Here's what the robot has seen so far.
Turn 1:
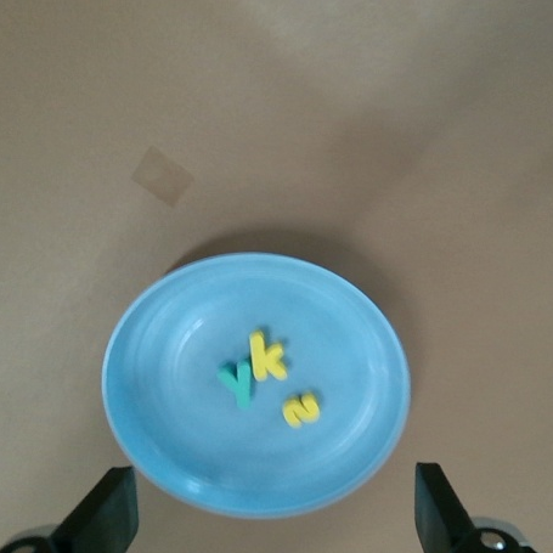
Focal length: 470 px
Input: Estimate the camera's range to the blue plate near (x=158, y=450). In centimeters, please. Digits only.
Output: 32.5
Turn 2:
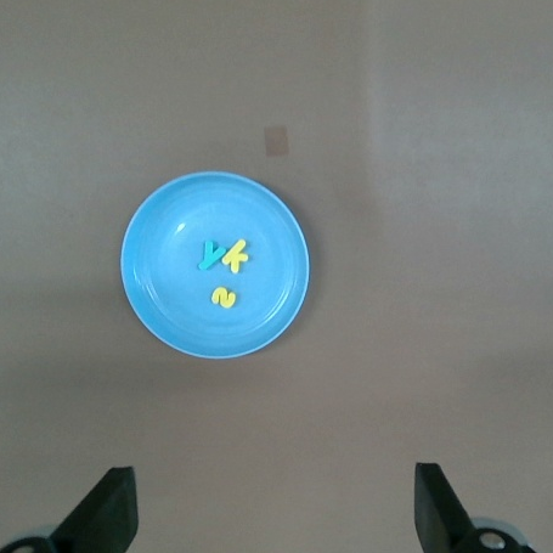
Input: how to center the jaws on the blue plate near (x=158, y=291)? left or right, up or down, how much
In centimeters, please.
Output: left by 15.3 and up by 3.7
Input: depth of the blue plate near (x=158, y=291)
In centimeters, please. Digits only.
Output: 51.4
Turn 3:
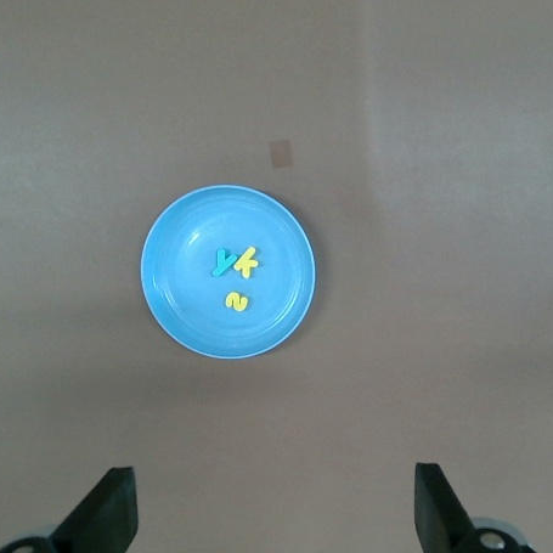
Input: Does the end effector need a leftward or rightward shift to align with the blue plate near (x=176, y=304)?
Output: left
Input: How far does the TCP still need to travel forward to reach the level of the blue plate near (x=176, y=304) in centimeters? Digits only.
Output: 39.2
